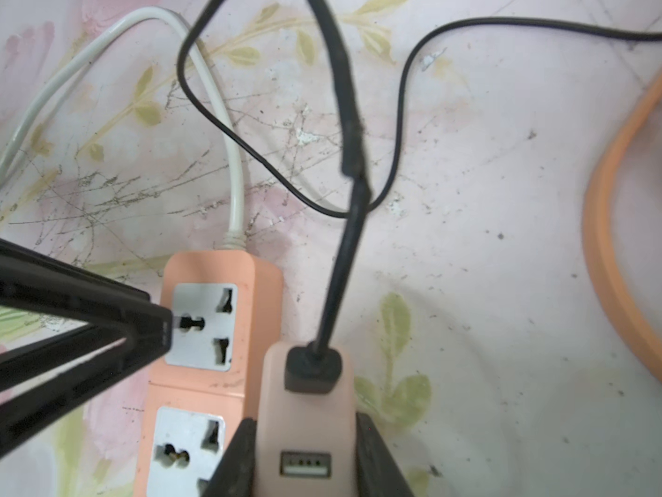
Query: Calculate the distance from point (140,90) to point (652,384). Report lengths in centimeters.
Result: 31cm
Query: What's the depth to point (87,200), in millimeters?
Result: That's 211mm.
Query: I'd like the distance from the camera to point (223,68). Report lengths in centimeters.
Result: Roughly 20cm from the viewpoint.
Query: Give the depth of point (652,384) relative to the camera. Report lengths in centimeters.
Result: About 12cm from the camera.
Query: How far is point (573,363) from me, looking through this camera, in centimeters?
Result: Point (573,363) sits about 13cm away.
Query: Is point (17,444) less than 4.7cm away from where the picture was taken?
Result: No.
